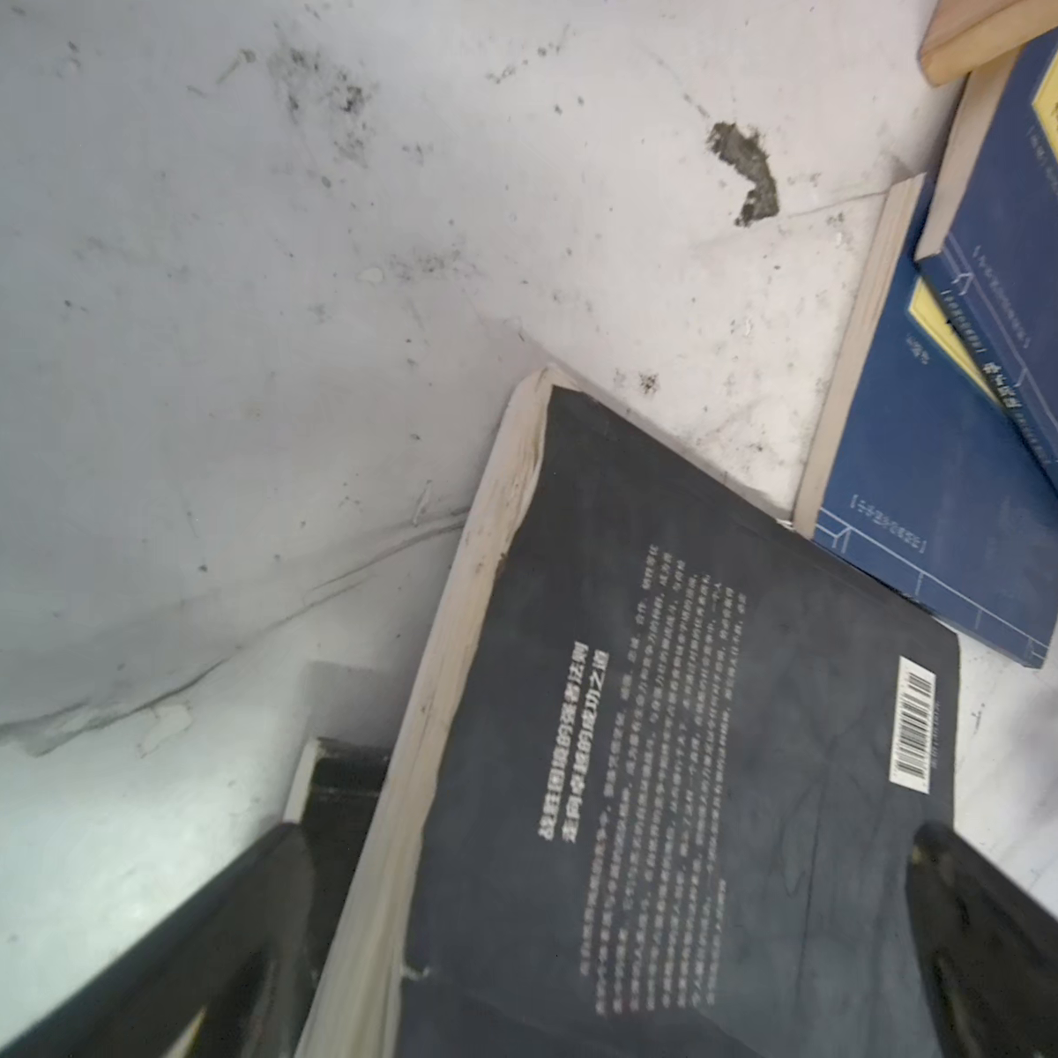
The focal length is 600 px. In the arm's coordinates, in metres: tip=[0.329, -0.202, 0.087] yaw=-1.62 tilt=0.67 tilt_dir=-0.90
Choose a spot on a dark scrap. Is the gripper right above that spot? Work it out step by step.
Dark scrap: pixel (749, 166)
Going straight down, the gripper lands at: (528, 783)
Error right in the picture ≈ 0.089 m
Error up in the picture ≈ 0.152 m
Picture right, in the arm's axes = (cos(yaw), sin(yaw)) = (cos(-1.62), sin(-1.62)) = (-0.049, -0.999)
Picture up, in the arm's axes = (-sin(yaw), cos(yaw)) = (0.999, -0.049)
Move = error right · picture right + error up · picture up = 0.089 · (-0.049, -0.999) + 0.152 · (0.999, -0.049) = (0.147, -0.096) m
New position = tip + move = (0.329, -0.202) + (0.147, -0.096) = (0.476, -0.298) m
Length of the move = √(0.147² + (-0.096)²) = 0.176 m
Lined up (within 0.02 m)? 0.176 ≥ 0.02, so no
